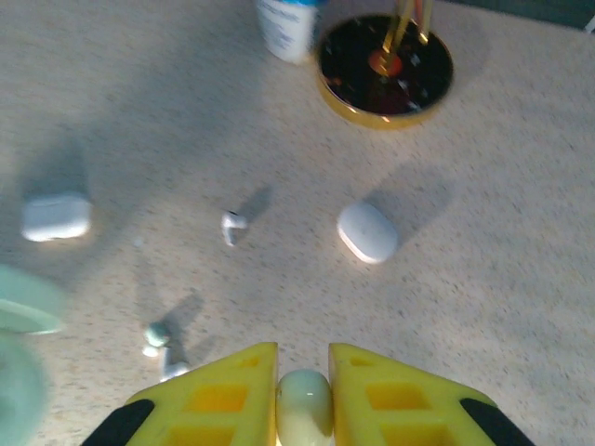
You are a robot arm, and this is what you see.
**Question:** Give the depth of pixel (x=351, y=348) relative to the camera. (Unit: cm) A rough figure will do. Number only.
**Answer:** 9

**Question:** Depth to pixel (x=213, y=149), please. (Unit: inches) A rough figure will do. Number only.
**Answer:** 15

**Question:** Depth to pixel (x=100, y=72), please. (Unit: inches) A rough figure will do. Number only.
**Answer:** 17

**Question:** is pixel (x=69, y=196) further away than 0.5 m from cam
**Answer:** No.

